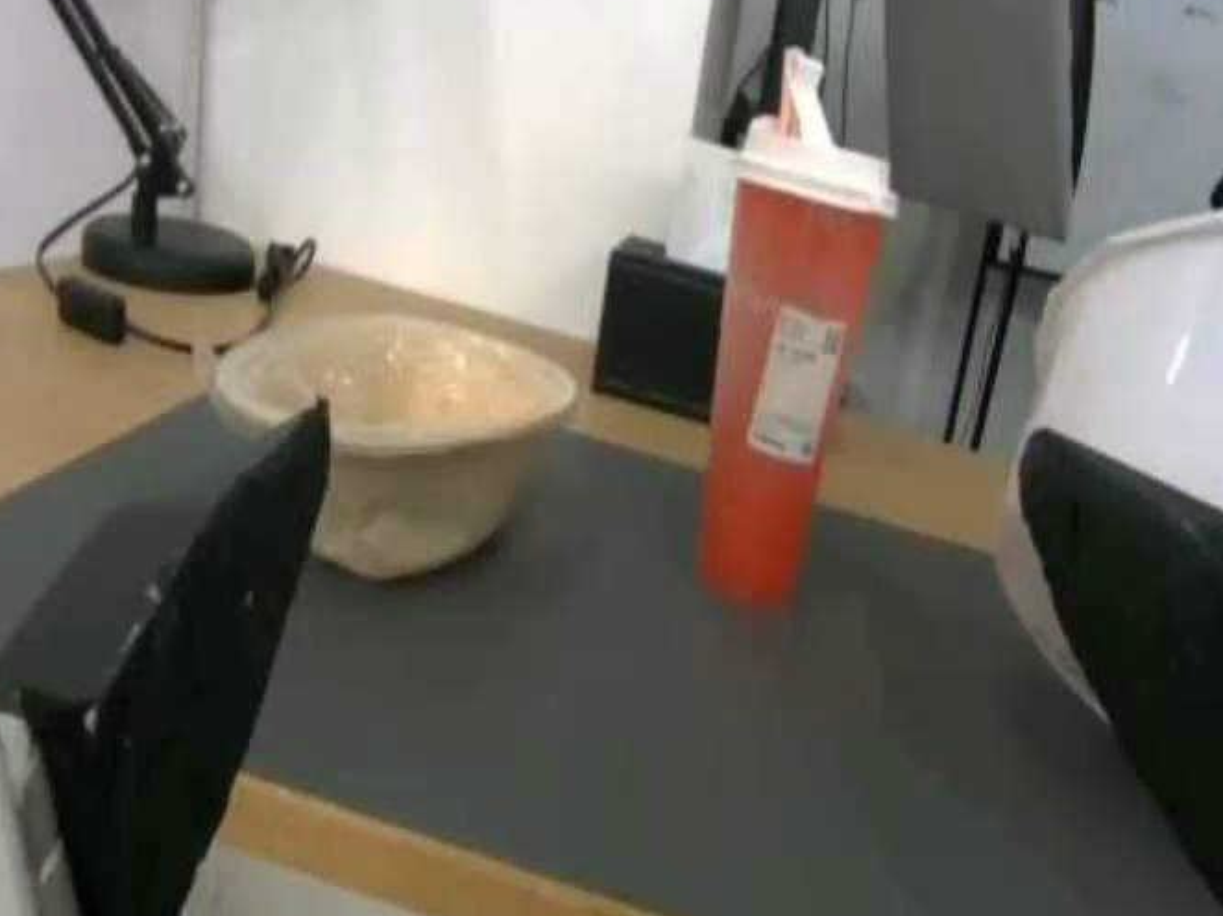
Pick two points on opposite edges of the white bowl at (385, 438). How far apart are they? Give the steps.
Real size ≈ 14.7 cm
Opposite edges: (216, 367), (518, 494)
Apparent size = √((518 − 216)² + (494 − 367)²) = 328 px
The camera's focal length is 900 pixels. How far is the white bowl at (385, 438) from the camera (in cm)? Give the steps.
Depth = focal length × real size / apparent size = 900 × 14.7 / 328 = 40.3 cm
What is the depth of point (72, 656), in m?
0.080
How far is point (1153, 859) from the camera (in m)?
0.377
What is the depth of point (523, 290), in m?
0.952
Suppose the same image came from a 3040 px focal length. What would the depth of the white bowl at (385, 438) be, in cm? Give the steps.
Depth = focal length × real size / apparent size = 3040 × 14.7 / 328 = 136.2 cm
